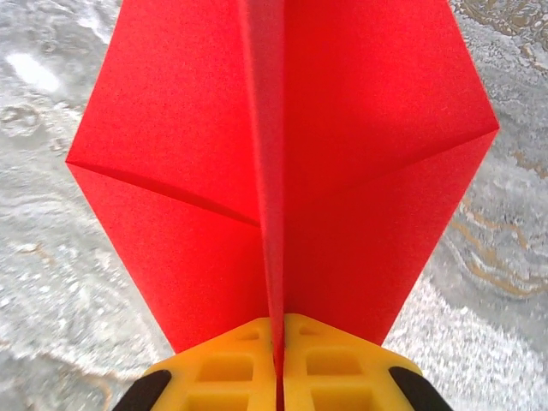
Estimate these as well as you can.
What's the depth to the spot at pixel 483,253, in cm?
14.7
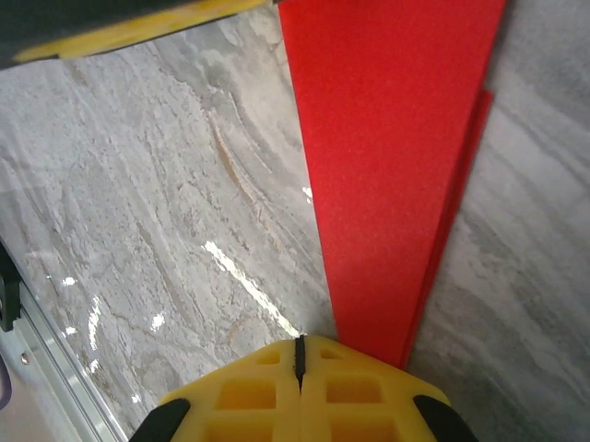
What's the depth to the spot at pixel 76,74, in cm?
14.3
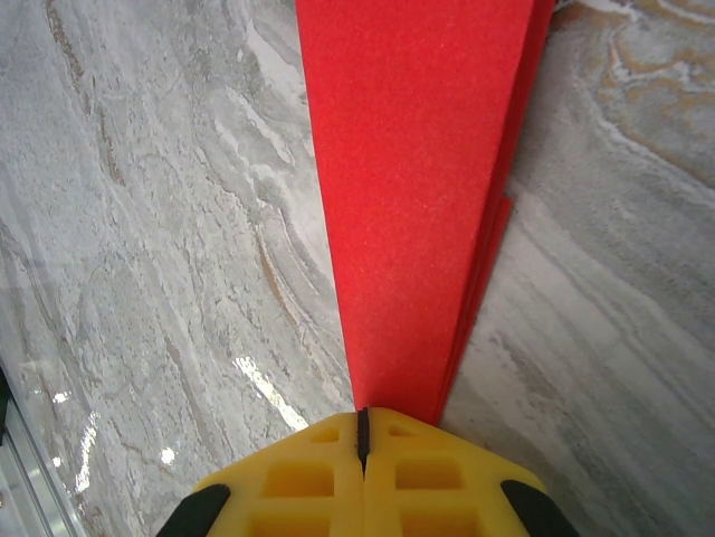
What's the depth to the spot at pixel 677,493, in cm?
6.4
